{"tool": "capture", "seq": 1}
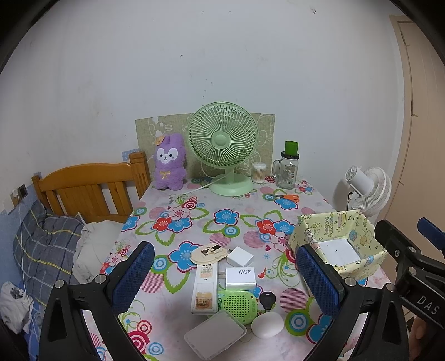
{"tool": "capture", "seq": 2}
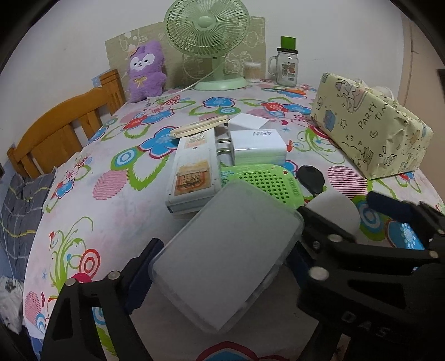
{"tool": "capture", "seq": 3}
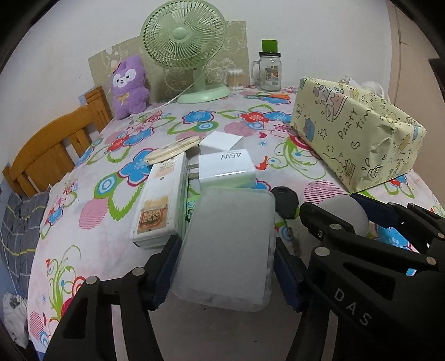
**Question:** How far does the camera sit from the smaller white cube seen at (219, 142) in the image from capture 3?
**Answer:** Somewhere near 8.2 in.

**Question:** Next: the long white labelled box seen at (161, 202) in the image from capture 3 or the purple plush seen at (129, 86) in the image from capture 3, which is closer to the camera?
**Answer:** Pretty sure it's the long white labelled box.

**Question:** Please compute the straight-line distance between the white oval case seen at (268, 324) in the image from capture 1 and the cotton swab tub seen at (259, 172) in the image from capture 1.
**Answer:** approx 22.0 in

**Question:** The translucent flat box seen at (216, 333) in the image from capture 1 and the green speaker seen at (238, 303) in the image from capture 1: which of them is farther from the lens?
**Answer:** The green speaker is farther.

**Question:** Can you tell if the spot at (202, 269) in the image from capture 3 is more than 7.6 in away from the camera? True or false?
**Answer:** False

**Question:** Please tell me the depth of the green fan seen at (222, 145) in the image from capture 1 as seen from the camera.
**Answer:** The green fan seen at (222, 145) in the image from capture 1 sits about 18.8 in away.

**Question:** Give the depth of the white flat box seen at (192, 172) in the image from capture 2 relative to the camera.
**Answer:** I'd estimate 5.3 in.

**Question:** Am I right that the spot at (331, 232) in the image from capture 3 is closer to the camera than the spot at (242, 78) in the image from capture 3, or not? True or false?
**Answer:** True

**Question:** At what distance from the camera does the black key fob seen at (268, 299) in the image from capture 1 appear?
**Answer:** The depth is 10.5 in.

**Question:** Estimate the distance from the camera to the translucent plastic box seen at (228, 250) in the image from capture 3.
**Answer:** I'd say 3.7 in.

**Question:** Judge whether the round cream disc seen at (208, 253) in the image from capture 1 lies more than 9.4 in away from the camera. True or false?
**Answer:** True

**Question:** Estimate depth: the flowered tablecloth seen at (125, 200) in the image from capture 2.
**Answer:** It's roughly 6.3 in from the lens.

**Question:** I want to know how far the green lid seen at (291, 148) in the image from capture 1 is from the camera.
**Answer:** 22.8 in from the camera.

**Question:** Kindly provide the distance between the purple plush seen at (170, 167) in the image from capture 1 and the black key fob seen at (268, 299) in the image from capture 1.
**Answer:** Looks like 21.3 in.

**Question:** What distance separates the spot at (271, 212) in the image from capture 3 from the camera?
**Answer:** 4.3 in from the camera.

